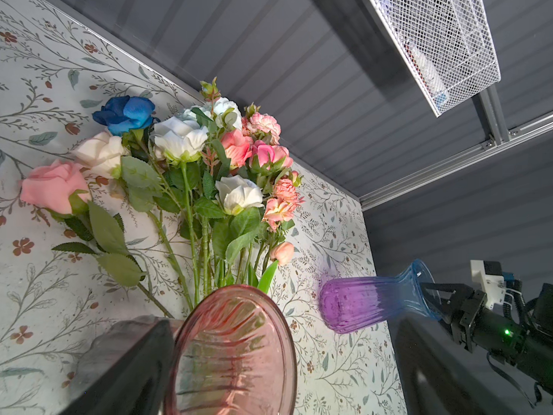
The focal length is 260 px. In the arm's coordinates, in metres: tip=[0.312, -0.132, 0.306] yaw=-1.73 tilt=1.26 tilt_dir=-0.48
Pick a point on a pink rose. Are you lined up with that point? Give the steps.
Pink rose: at (50, 184)
Spot straight below the gripper: (80, 377)
Error right in the picture ≈ -0.099 m
Error up in the picture ≈ 0.147 m
Picture right, in the arm's axes = (cos(yaw), sin(yaw)) = (cos(-1.73), sin(-1.73)) = (-0.159, -0.987)
Picture up, in the arm's axes = (-sin(yaw), cos(yaw)) = (0.987, -0.159)
Move = error right * picture right + error up * picture up = -0.099 * (-0.159, -0.987) + 0.147 * (0.987, -0.159) = (0.161, 0.074) m
Target = tip + move = (0.312, -0.132) + (0.161, 0.074) = (0.473, -0.058) m
Length of the move = sqrt(0.161^2 + 0.074^2) = 0.177 m
Lined up (within 0.02 m)? 0.177 >= 0.02, so no
